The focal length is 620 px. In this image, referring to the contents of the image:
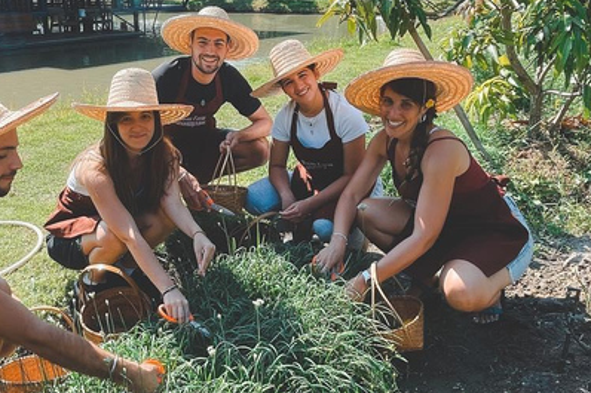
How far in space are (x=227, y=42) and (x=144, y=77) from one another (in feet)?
3.87

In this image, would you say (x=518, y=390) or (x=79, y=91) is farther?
(x=79, y=91)

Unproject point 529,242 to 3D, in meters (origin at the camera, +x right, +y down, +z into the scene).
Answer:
(0.99, 0.20, 2.79)

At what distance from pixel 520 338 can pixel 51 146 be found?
15.4 ft

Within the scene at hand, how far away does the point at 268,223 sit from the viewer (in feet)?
10.5

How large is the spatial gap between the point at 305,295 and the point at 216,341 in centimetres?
46

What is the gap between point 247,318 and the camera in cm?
240

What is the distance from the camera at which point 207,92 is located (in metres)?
3.70

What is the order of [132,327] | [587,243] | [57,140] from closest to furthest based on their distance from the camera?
1. [132,327]
2. [587,243]
3. [57,140]

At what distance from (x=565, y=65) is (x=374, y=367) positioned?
1.88 m

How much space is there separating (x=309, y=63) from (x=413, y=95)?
2.30ft

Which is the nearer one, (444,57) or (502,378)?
(502,378)

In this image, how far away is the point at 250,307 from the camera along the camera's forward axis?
8.11 feet

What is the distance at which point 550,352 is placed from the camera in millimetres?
2651

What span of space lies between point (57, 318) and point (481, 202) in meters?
1.92

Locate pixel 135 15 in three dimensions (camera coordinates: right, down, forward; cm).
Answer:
(-537, -607, 2034)

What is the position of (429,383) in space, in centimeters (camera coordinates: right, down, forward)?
(52, 73, 250)

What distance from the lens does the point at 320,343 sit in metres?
2.30

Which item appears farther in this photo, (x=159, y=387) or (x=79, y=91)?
(x=79, y=91)

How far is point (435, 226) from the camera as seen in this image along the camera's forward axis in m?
2.55

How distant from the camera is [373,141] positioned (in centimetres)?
296

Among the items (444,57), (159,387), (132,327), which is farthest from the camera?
(444,57)

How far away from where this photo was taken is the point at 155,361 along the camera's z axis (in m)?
1.91
